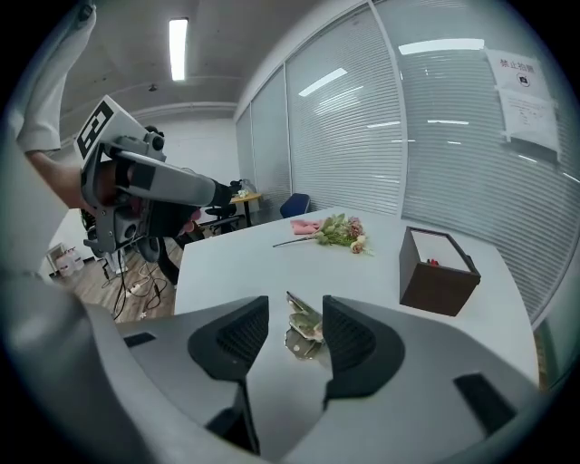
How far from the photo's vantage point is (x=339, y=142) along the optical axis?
0.857 m

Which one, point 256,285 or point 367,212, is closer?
point 256,285

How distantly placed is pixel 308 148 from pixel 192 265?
122.1cm

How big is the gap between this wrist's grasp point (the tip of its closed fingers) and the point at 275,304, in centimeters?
16.5

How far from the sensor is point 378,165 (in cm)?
69.6

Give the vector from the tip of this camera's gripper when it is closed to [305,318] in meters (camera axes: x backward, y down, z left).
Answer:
(-0.073, 0.073, -0.025)

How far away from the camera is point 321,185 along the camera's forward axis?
3.688 ft

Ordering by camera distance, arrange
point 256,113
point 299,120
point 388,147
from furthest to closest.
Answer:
point 256,113
point 299,120
point 388,147

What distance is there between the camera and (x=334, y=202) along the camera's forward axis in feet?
3.462

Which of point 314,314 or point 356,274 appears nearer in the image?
point 314,314

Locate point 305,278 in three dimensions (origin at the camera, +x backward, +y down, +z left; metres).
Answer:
(-0.307, 0.109, -0.029)

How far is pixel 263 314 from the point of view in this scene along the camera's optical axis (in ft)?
0.319

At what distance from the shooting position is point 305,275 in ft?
1.036

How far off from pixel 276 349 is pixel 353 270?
246mm

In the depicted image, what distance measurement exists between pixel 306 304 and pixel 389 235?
0.448 m

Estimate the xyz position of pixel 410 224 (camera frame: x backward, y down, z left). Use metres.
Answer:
(-0.580, -0.037, -0.605)

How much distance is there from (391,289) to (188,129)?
4.039 metres

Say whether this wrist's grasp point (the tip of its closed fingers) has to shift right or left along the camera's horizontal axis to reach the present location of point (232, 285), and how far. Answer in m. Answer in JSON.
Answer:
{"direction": "left", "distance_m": 0.134}

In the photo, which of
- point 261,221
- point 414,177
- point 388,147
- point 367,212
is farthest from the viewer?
point 261,221

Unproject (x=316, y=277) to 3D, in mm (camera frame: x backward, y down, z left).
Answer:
(-307, 107, -54)

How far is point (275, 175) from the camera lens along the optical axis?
66.93 inches

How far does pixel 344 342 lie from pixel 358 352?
0.016 m

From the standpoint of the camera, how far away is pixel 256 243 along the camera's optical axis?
19.24 inches

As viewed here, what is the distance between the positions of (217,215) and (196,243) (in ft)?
7.538

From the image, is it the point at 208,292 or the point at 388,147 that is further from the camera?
the point at 388,147

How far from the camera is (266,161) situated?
180.0 cm

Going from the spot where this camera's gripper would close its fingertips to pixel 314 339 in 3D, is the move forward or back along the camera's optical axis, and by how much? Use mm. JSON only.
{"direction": "forward", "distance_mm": 38}
